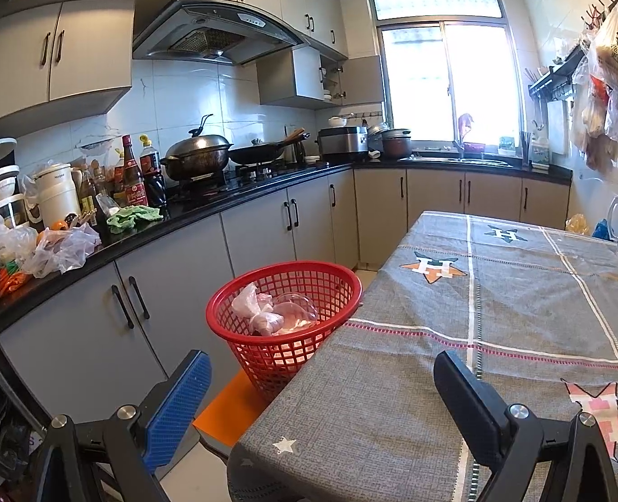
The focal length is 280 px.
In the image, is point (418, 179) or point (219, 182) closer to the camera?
point (219, 182)

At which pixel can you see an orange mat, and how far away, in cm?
(229,409), 38.7 cm

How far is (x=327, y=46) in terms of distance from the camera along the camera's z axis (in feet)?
5.385

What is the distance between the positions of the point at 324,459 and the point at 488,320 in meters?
0.233

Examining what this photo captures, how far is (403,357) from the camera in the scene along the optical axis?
9.01 inches

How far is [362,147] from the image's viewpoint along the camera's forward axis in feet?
5.756

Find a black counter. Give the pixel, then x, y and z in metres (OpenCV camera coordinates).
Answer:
(190, 217), at (-0.356, -0.106, 0.774)

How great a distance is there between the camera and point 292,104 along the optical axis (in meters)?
1.888

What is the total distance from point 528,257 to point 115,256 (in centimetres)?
90.5

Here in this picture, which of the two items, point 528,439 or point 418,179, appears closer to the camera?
point 528,439

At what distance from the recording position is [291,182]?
3.977 feet

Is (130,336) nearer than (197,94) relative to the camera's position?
Yes

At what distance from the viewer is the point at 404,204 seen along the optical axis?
1.686m

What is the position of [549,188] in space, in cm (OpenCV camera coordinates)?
(139.1, -40.6, 114.0)

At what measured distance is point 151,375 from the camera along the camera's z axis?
0.666 metres

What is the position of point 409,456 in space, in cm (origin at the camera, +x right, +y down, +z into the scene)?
(6.7, 13.8, 14.0)

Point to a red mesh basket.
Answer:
(280, 329)

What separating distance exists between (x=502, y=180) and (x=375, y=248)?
995 millimetres

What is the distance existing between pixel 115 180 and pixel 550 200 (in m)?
2.166

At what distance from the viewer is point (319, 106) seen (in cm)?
209.6
